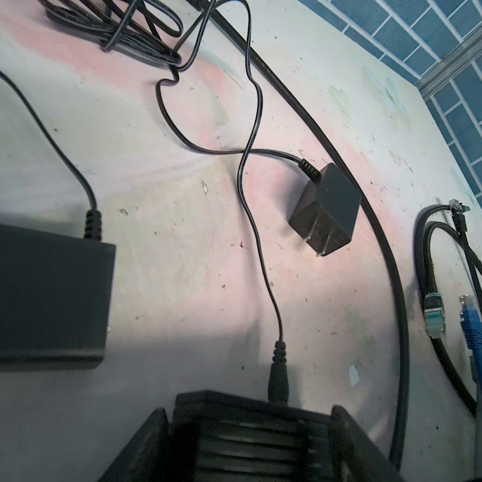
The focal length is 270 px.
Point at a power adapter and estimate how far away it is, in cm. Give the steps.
Pixel: (323, 218)
Endpoints: (316, 252), (333, 164)
Size in the image = √((333 − 316)² + (252 − 164)²) = 90 px
Actual size ≈ 5.9 cm
Depth = focal length × actual size ÷ size in the image = 270 × 5.9 ÷ 90 = 17.7 cm
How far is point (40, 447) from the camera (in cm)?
8.0
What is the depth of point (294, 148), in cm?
22.0
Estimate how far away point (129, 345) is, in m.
0.103
